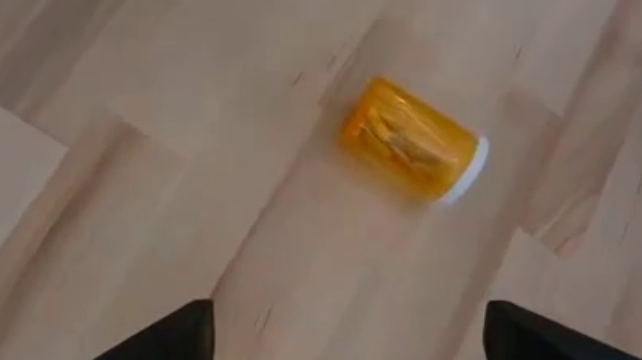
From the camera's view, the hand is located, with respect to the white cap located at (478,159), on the left.
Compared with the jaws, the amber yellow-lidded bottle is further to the right in the image.
